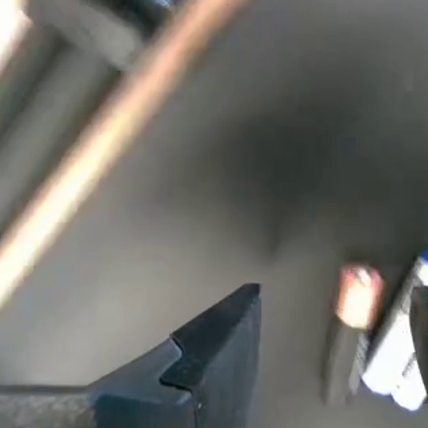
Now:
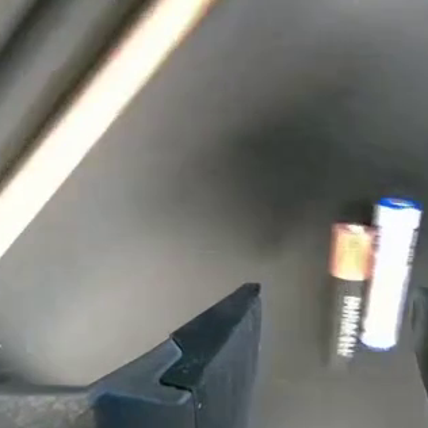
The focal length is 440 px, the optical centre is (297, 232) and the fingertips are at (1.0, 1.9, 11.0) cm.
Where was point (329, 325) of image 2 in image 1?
[330, 365]
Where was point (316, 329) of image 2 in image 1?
[317, 365]
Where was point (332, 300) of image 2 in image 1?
[335, 343]
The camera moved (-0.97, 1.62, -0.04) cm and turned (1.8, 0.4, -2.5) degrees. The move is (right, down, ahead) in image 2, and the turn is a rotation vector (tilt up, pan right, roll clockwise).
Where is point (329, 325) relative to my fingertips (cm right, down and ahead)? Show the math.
Match in image 1: (330, 365)
Lens distortion: small
Without the rotation = (330, 365) rotated by (-1.8, -0.4, 2.5) degrees = (321, 381)
Shift in y = 381 − 325 = 56 px
Pixels from centre = 381 − 232 = 149 px
Depth = (focal length × move down − pixels from centre × move ahead) / shift = (440 × 1.62 − 149 × (-0.04)) / 56 = (712.8 − (-5.96)) / 56 = 718.76 / 56 = 12.8 cm
Right of the camera = (x − centre x) × depth / focal length = (329 − 297) × 12.8 / 440 = 0.9 cm
Down from the camera = (y − centre y) × depth / focal length = (325 − 232) × 12.8 / 440 = 2.7 cm
From the fingertips = (right, down, depth) − fingertips = (0.9, 2.7, 12.8) − (1.0, 1.9, 11.0) = (-0.1, 0.8, 1.8) cm
Would closing now pinch that exact spot? maybe
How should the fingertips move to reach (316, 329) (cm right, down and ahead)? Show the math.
Match in image 1: (317, 365)
Lens distortion: small
Without the rotation = (317, 365) rotated by (-1.8, -0.4, 2.5) degrees = (308, 381)
Shift in y = 381 − 329 = 52 px
Pixels from centre = 381 − 232 = 149 px
Depth = (focal length × move down − pixels from centre × move ahead) / shift = (440 × 1.62 − 149 × (-0.04)) / 52 = (712.8 − (-5.96)) / 52 = 718.76 / 52 = 13.8 cm
Right of the camera = (x − centre x) × depth / focal length = (316 − 297) × 13.8 / 440 = 0.6 cm
Down from the camera = (y − centre y) × depth / focal length = (329 − 232) × 13.8 / 440 = 3.0 cm
From the fingertips = (right, down, depth) − fingertips = (0.6, 3.0, 13.8) − (1.0, 1.9, 11.0) = (-0.4, 1.1, 2.8) cm
Would closing now pinch that exact spot? no
